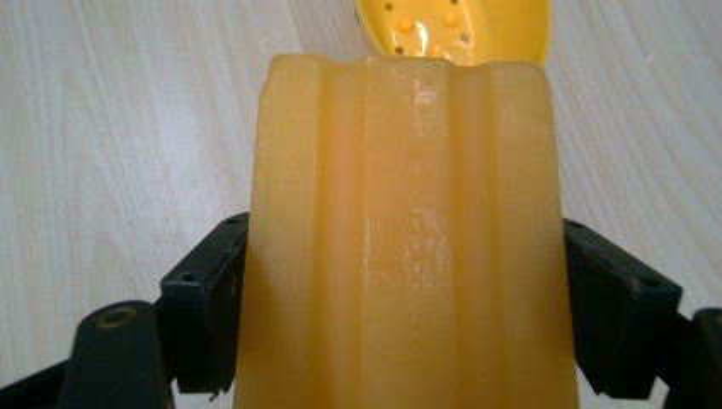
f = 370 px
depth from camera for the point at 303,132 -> Close to 7.9 centimeters.
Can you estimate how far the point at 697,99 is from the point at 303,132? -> Roughly 23.5 centimeters.
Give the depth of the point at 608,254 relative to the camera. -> 7.0 centimeters.
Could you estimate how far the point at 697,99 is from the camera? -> It's roughly 20.1 centimeters from the lens.
